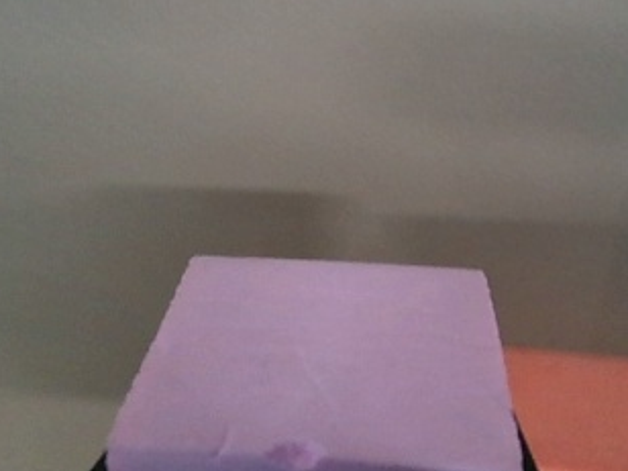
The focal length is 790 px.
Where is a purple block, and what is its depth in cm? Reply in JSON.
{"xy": [317, 463], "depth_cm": 11.3}
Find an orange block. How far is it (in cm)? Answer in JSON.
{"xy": [606, 433], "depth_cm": 20.8}
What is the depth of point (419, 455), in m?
0.116
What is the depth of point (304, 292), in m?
0.155
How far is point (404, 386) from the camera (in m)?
0.130
